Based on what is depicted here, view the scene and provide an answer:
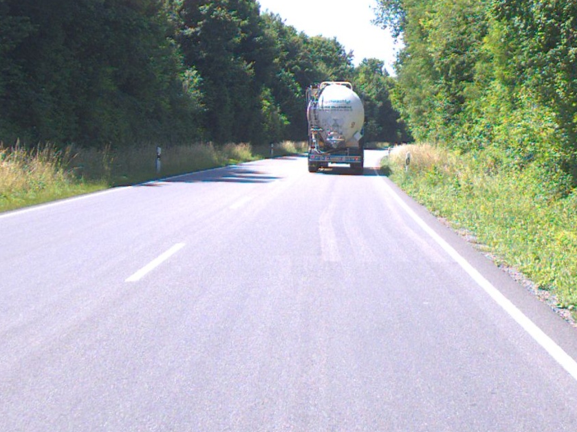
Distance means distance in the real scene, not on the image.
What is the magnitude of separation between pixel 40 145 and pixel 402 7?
4458 centimetres

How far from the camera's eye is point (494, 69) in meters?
47.3

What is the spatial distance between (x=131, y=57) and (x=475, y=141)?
1640 centimetres

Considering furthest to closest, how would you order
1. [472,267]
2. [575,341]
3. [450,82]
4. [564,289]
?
[450,82], [472,267], [564,289], [575,341]

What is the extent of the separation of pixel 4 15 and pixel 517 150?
731 inches

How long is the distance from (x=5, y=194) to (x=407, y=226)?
10.4 meters

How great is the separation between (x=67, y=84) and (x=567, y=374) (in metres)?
39.5

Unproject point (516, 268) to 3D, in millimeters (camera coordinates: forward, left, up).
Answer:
(14006, -2885, -631)

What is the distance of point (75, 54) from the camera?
44349mm

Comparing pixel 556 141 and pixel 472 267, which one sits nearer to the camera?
pixel 472 267

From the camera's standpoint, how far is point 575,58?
2526cm

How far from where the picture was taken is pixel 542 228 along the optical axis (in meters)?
19.3

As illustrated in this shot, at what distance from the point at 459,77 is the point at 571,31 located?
2712cm

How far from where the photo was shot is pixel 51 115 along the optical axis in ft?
140

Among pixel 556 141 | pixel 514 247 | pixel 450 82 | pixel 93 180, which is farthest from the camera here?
pixel 450 82

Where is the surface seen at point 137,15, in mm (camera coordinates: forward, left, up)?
(48515, 6576, 8381)

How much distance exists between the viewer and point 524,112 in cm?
3665

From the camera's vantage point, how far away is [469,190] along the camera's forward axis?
27148 mm

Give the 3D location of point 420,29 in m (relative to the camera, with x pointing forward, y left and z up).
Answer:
(72.63, -8.73, 11.79)

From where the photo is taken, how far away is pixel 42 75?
134 feet

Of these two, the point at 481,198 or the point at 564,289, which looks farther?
the point at 481,198

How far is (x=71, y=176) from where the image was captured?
1273 inches
